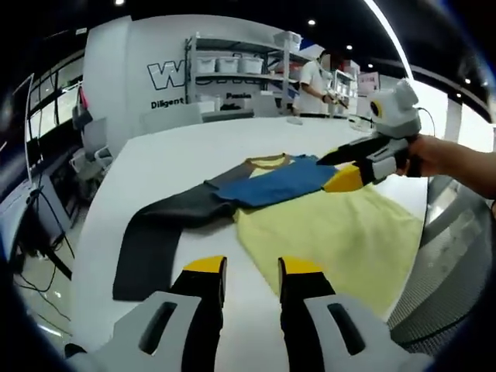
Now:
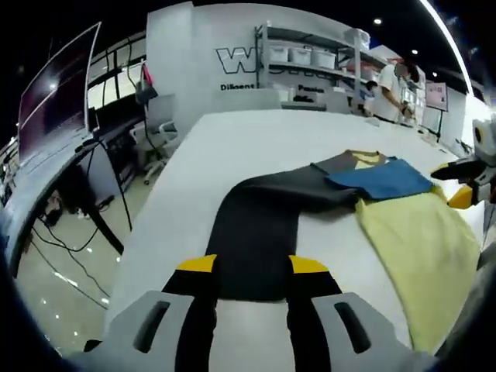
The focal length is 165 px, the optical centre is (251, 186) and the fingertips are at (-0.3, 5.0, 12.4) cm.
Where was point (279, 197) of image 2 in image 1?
[165, 219]
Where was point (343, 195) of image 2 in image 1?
[212, 210]
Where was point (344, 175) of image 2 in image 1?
[235, 186]
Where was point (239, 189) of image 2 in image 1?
[137, 217]
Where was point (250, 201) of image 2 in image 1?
[145, 228]
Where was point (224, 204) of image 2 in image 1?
[126, 233]
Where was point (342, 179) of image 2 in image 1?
[231, 191]
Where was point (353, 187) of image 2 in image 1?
[230, 199]
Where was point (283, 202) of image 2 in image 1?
[168, 224]
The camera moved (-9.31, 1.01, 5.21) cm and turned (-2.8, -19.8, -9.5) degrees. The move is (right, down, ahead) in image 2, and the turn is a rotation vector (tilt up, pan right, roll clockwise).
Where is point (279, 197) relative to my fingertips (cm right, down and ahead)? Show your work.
Match in image 1: (165, 219)
Lens distortion: too large to triangulate
Depth ≈ 21.3 cm
Right of the camera = (x − centre x) × depth ÷ focal length = (279 − 251) × 21.3 ÷ 165 = 3.6 cm
Down from the camera = (y − centre y) × depth ÷ focal length = (197 − 186) × 21.3 ÷ 165 = 1.4 cm
From the fingertips = (right, down, depth) − fingertips = (3.6, 1.4, 21.3) − (-0.3, 5.0, 12.4) = (3.9, -3.6, 8.9) cm
If I closed now, would that point be between the fingertips? no
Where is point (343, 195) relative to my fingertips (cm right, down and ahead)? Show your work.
Match in image 1: (212, 210)
Lens distortion: too large to triangulate
Depth ≈ 18.7 cm
Right of the camera ≈ 11.7 cm
Down from the camera ≈ 1.2 cm
From the fingertips = (right, down, depth) − fingertips = (11.7, 1.2, 18.7) − (-0.3, 5.0, 12.4) = (12.0, -3.8, 6.3) cm
If I closed now, would that point be between the fingertips? no
